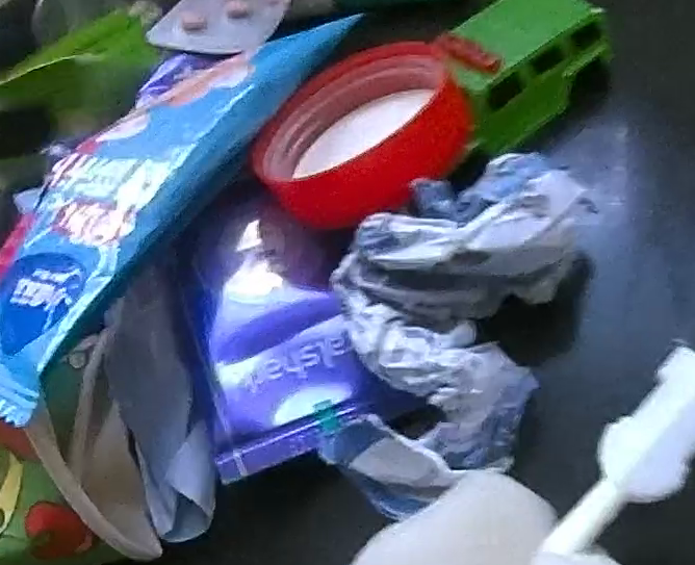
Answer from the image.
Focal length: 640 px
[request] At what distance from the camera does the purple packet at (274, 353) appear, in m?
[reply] 0.135 meters
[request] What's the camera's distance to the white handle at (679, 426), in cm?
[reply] 10.6 centimeters
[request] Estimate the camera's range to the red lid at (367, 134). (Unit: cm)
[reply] 14.5 centimeters
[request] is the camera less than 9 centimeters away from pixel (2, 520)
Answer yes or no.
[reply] no
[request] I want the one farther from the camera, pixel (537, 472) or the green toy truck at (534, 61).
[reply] the green toy truck at (534, 61)
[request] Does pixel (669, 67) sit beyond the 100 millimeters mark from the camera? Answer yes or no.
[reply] yes
